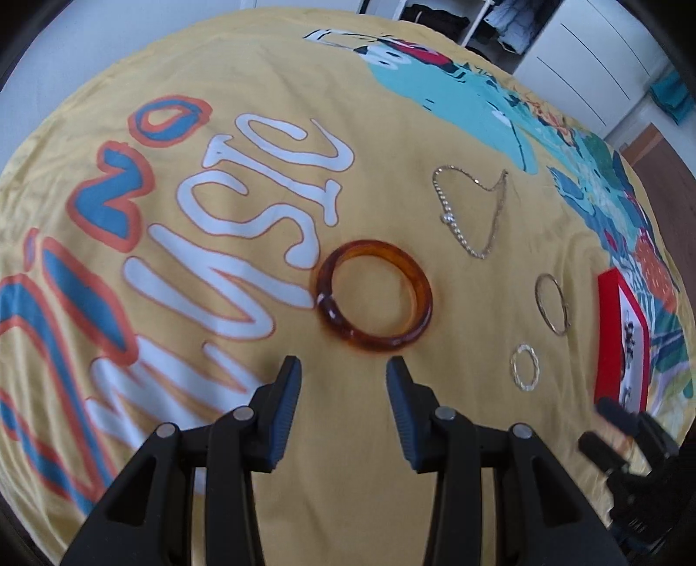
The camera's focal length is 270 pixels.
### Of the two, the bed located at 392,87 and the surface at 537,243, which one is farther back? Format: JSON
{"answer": "bed located at 392,87"}

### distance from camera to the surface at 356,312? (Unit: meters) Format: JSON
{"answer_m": 0.160}

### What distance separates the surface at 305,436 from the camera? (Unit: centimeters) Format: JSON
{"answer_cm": 12.3}

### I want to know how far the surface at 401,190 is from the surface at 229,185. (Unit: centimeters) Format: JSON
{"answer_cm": 13.6}

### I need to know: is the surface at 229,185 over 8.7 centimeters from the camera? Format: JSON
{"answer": true}

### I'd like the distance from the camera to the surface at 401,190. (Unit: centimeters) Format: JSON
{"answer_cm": 20.8}

